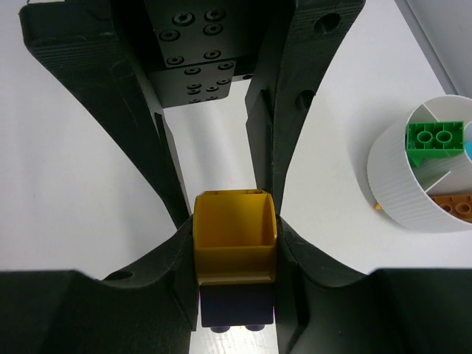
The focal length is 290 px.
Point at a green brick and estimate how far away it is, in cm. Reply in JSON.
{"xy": [430, 140], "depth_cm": 28.1}
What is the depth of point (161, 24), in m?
0.09
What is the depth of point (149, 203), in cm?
33.3
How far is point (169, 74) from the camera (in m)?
0.13
